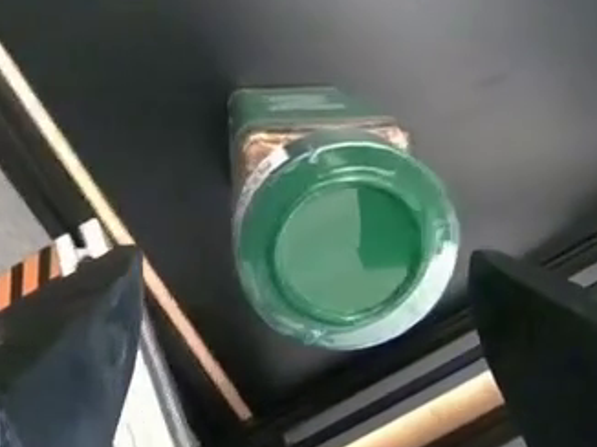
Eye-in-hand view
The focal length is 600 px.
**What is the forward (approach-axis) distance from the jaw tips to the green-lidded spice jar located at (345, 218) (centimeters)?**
1.3 centimeters

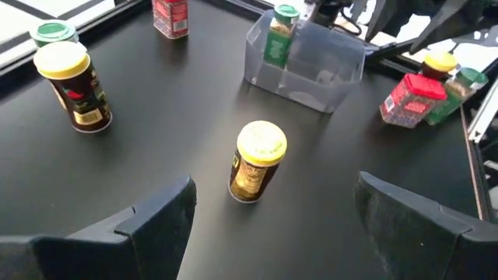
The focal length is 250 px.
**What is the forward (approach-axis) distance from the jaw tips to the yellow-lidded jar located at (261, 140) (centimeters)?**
15.8 centimeters

